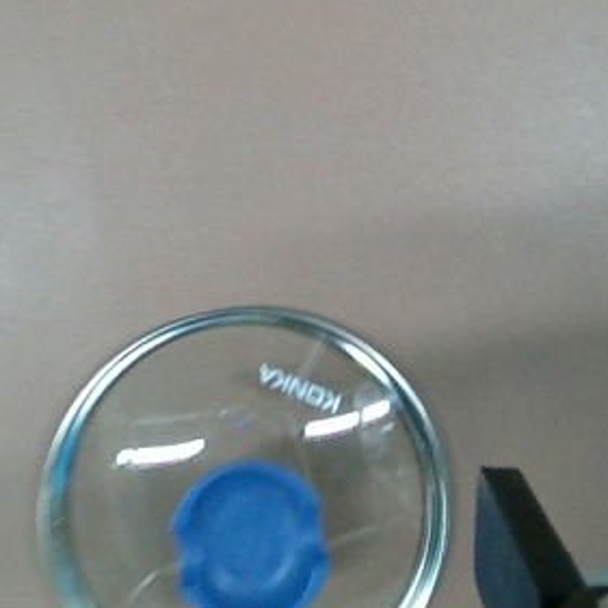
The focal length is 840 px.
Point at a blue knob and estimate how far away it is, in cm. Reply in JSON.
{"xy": [256, 557], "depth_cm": 30.8}
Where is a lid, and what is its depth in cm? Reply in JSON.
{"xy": [245, 511], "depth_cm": 31.0}
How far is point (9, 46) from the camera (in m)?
0.369
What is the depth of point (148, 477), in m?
0.361
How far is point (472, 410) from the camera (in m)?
0.370
